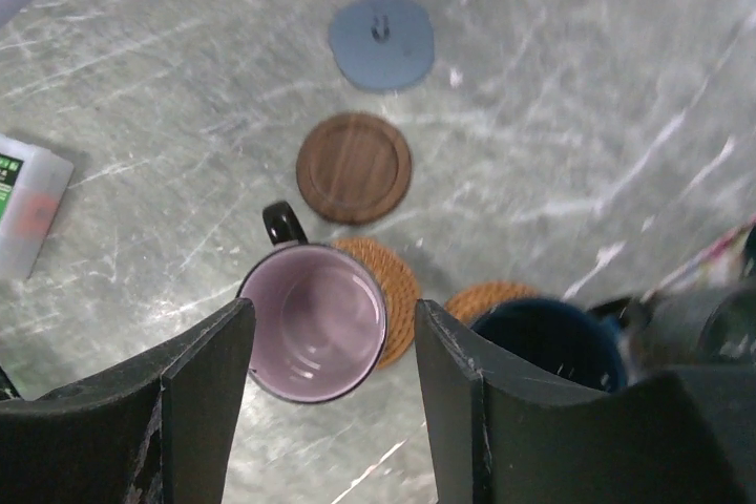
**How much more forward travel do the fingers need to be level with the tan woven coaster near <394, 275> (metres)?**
0.124

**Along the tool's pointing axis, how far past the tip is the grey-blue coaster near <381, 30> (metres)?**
0.296

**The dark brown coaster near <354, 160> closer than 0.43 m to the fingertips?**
Yes

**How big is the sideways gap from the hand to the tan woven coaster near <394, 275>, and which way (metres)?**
0.037 to the right

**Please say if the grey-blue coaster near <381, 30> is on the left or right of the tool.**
right

